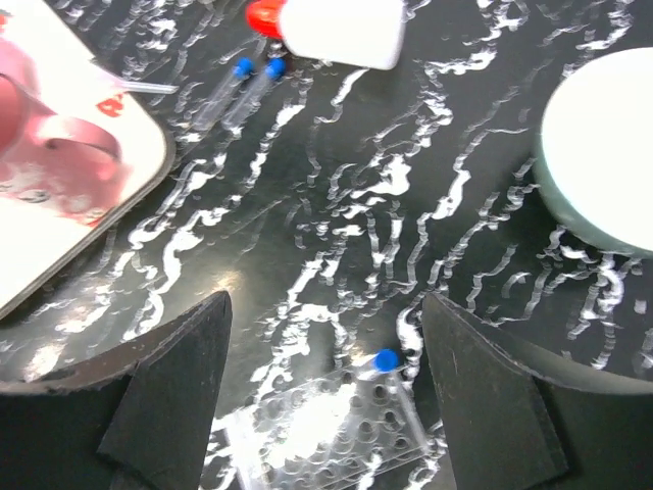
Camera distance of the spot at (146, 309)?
14.2 inches
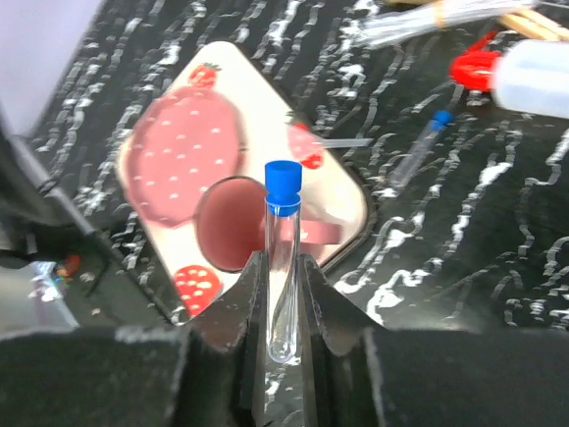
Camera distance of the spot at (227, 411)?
2.4 inches
